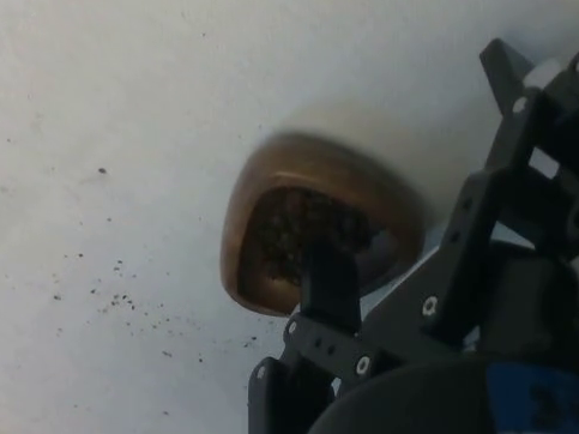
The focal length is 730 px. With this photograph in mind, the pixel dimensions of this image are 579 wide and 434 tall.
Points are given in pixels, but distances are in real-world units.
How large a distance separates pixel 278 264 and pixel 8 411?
0.767 feet

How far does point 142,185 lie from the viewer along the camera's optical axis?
0.994ft

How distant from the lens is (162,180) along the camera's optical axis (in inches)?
11.79

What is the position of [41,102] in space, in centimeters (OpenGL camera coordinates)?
(-9.3, 4.3, -28.1)

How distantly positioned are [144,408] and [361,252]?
0.195 meters

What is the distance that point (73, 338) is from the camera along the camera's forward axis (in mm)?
384

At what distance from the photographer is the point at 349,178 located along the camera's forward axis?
0.863 ft

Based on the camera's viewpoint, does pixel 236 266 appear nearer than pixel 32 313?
Yes

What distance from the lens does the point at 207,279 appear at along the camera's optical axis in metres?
0.338

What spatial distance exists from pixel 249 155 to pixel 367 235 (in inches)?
2.22

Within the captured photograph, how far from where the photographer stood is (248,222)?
279 mm

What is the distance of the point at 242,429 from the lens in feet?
1.398

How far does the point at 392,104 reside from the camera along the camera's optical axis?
0.260 meters

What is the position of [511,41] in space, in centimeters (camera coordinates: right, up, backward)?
(7.1, 5.6, -23.7)

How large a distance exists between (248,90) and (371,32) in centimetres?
4.9

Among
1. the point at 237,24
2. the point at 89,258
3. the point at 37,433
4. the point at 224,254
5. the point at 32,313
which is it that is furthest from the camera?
the point at 37,433

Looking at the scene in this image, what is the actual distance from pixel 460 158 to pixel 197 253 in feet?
0.410

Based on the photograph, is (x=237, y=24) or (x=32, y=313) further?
(x=32, y=313)

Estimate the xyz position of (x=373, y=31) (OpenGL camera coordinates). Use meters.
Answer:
(0.027, 0.060, -0.242)

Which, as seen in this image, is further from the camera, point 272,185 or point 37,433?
point 37,433

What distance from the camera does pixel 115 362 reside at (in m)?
0.394

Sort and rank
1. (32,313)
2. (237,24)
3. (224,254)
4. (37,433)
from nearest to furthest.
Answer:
(237,24) → (224,254) → (32,313) → (37,433)

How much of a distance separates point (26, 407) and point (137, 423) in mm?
66
